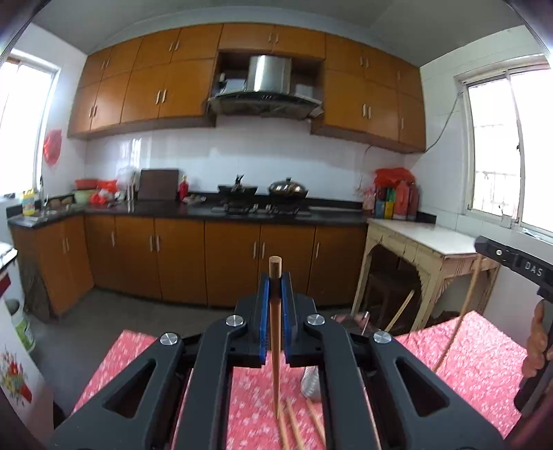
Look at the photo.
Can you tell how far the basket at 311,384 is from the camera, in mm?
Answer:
312 millimeters
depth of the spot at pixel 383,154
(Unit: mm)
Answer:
1960 millimeters
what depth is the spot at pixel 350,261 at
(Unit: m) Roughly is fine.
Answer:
1.54 meters
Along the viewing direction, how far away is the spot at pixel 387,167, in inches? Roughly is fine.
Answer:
78 inches
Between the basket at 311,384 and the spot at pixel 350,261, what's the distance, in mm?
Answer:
1324 millimeters
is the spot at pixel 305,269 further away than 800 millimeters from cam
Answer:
Yes
